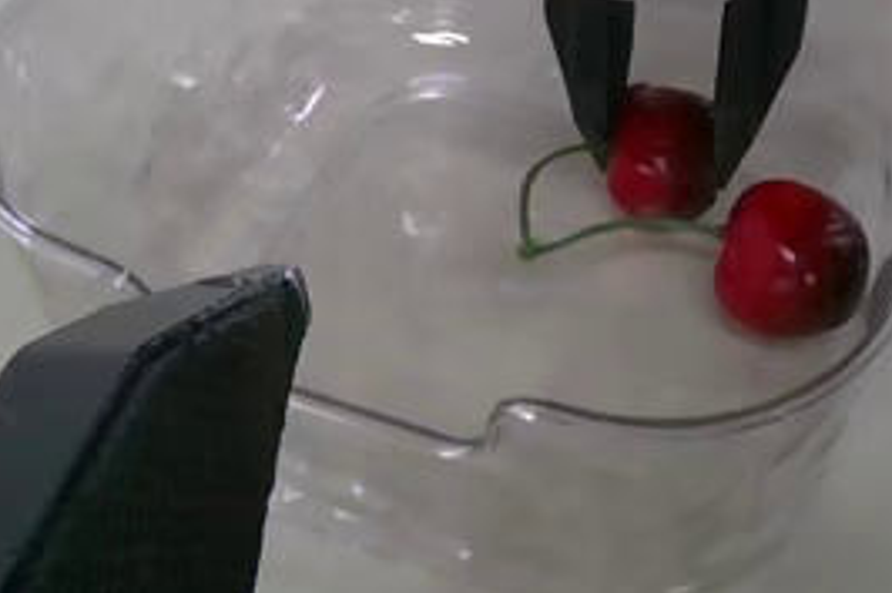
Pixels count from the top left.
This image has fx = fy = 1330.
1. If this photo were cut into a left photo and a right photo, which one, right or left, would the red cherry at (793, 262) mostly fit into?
Right.
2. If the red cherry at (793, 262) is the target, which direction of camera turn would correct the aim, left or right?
Right.
